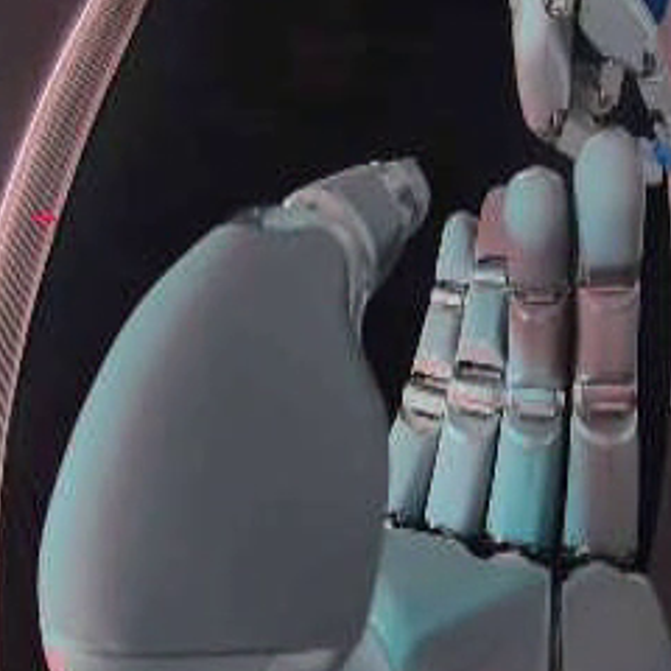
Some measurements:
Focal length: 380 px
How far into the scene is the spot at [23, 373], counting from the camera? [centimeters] 109.2
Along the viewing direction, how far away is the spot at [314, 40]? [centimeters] 85.1
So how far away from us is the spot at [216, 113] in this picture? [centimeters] 93.0
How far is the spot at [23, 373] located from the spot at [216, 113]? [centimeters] 100.8
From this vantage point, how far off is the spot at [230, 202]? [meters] 0.858
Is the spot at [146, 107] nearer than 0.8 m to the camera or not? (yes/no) No
